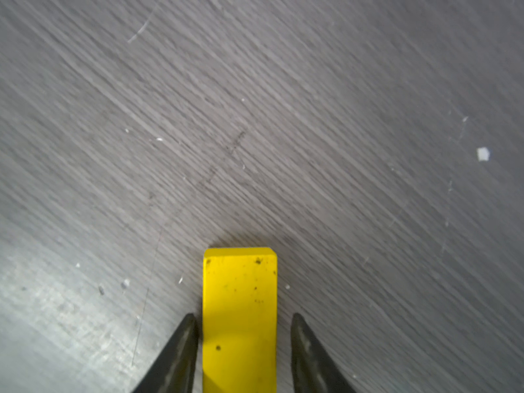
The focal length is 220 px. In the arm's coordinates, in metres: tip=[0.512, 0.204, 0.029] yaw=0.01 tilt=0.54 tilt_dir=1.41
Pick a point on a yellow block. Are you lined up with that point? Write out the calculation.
Yellow block: pixel (239, 271)
Going straight down, the gripper lands at: (250, 323)
Gap right in the picture ≈ -0.006 m
Gap up in the picture ≈ 0.025 m
Picture right, in the arm's axes = (cos(yaw), sin(yaw)) = (cos(0.01), sin(0.01)) = (1.000, 0.010)
Picture up, in the arm's axes = (-sin(yaw), cos(yaw)) = (-0.010, 1.000)
Move = gap right · picture right + gap up · picture up = -0.006 · (1.000, 0.010) + 0.025 · (-0.010, 1.000) = (-0.006, 0.025) m
Goal = tip + move = (0.512, 0.204) + (-0.006, 0.025) = (0.506, 0.229) m
Distance to move = √((-0.006)² + 0.025²) = 0.026 m
Lined up (within 0.02 m)? 0.026 ≥ 0.02, so no
